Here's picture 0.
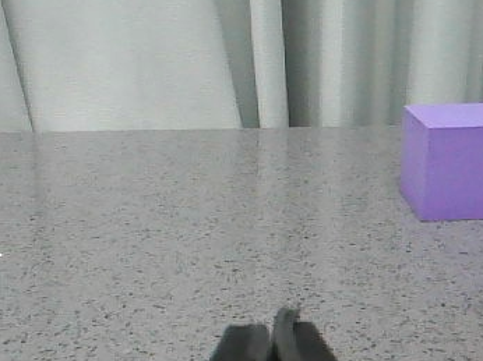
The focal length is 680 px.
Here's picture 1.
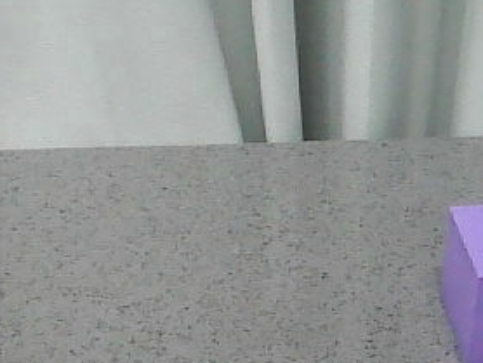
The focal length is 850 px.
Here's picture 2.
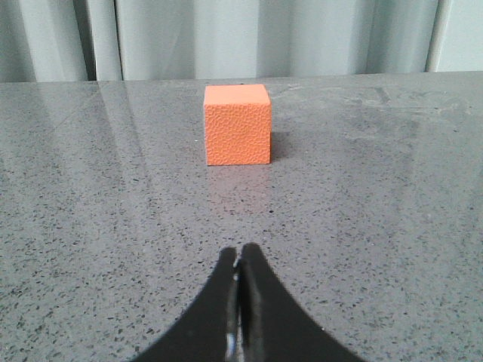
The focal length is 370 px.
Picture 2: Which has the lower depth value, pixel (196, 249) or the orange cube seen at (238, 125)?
Pixel (196, 249) sits closer.
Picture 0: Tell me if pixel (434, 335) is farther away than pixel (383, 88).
No
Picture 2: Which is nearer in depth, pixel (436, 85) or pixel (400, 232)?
Going with pixel (400, 232).
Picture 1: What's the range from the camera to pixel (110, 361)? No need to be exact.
About 44 cm from the camera.
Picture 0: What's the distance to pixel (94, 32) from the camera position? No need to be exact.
About 63 cm from the camera.
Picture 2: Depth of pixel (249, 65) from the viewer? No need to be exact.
Roughly 64 cm from the viewpoint.
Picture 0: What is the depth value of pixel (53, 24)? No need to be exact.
About 63 cm.
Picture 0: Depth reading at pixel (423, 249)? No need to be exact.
It's 38 cm away.
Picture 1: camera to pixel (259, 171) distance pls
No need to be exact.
The camera is 59 cm from pixel (259, 171).
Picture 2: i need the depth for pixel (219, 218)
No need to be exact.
Maybe 27 cm.
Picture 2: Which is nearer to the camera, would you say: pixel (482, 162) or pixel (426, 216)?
Pixel (426, 216) is in front.
